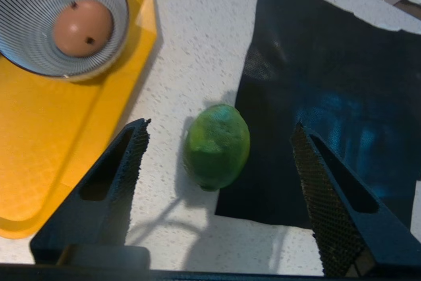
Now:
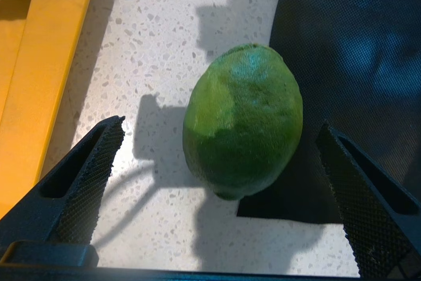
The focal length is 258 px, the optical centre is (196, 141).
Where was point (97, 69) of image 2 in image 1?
[132, 114]
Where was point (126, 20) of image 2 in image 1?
[152, 89]
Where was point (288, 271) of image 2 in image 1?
[252, 261]
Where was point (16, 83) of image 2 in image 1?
[90, 117]
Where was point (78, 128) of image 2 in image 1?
hidden
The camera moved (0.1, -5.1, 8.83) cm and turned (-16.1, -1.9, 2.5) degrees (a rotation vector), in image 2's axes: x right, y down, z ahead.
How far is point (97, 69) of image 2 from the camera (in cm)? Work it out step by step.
Same point in image 1: (132, 114)
Lens distortion: small
Corrected for the turn = (132, 114) rotated by (16.1, 1.9, -2.5) degrees = (134, 40)
Parallax in x = 134 - 97 = 37 px
Pixels from centre = 134 - 196 = -62 px
Depth = (focal length · move right - pixels from centre · move ahead) / parallax = (258 · 0.1 - (-62) · 8.83) / 37 = (25.8 - (-547.46)) / 37 = 573.26 / 37 = 15.5 cm
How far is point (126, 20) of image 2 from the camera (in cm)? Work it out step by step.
Same point in image 1: (152, 89)
Lens distortion: small
Corrected for the turn = (152, 89) rotated by (16.1, 1.9, -2.5) degrees = (153, 9)
Parallax in x = 153 - 126 = 27 px
Pixels from centre = 153 - 196 = -43 px
Depth = (focal length · move right - pixels from centre · move ahead) / parallax = (258 · 0.1 - (-43) · 8.83) / 27 = (25.8 - (-379.69)) / 27 = 405.49 / 27 = 15.0 cm
